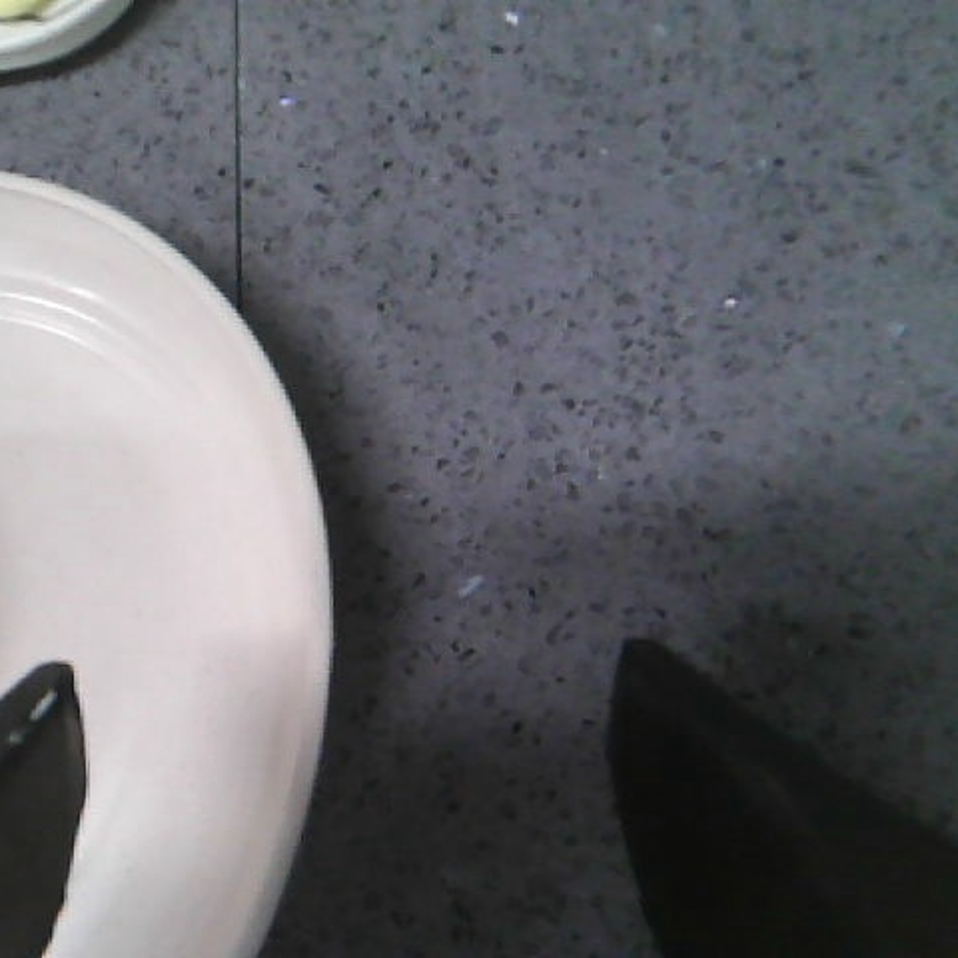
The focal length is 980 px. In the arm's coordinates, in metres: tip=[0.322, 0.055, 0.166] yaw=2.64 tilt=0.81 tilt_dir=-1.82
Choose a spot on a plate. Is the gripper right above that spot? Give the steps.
Plate: pixel (50, 424)
Going straight down, the gripper lands at: (440, 770)
Gap right in the image ≈ -0.073 m
Gap up in the image ≈ 0.068 m
Image right, in the arm's axes = (cos(yaw), sin(yaw)) = (cos(2.64), sin(2.64)) = (-0.877, 0.481)
Image up, in the arm's axes = (-sin(yaw), cos(yaw)) = (-0.481, -0.877)
Move = gap right × image right + gap up × image up = -0.073 × (-0.877, 0.481) + 0.068 × (-0.481, -0.877) = (0.031, -0.095) m
Goal = tip + move = (0.322, 0.055) + (0.031, -0.095) = (0.353, -0.040) m
Distance to move = √(0.031² + (-0.095)²) = 0.100 m
Lined up (within 0.02 m)? 0.100 ≥ 0.02, so no
